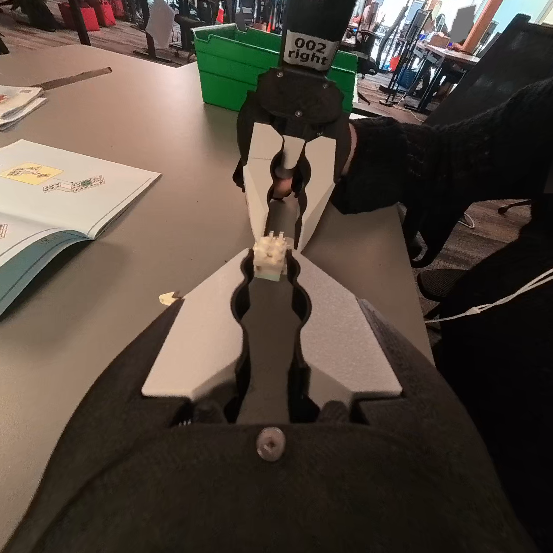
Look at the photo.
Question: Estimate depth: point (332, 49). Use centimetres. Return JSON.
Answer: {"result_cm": 18.7}

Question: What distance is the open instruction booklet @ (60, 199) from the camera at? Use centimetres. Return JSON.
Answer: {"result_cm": 23.5}

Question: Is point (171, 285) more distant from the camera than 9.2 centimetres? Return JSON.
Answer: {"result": true}

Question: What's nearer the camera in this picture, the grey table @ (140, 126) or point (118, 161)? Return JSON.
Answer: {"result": "point (118, 161)"}

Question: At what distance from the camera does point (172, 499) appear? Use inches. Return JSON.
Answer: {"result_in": 1.7}

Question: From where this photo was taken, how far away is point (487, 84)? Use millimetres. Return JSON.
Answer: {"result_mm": 761}

